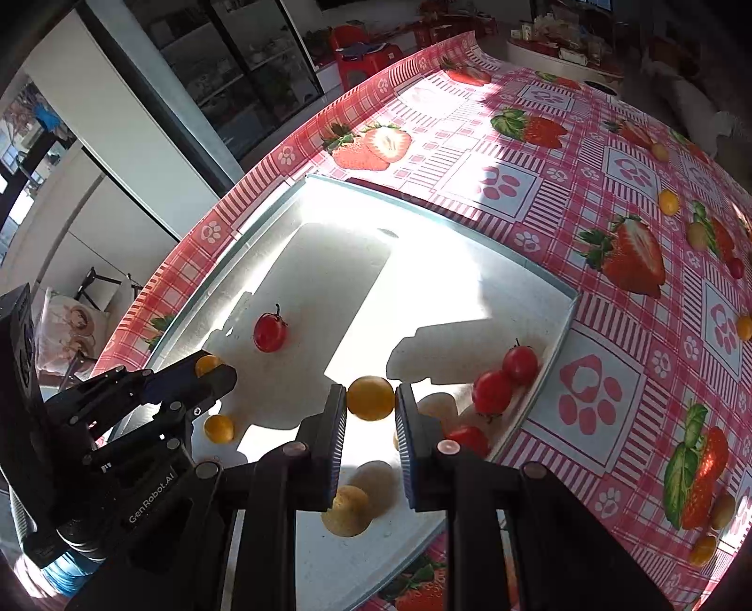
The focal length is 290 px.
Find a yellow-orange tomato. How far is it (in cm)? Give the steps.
Location: (371, 397)
Edge pixels: (370, 375), (370, 421)
Size in pixels = 421 - 375 = 46 px
Actual size ≈ 2.0 cm
Distance = focal length × actual size / size in pixels = 290 × 2.0 / 46 = 12.6 cm
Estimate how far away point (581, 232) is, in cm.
16.2
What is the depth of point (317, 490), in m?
0.065
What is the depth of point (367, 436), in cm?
14.5
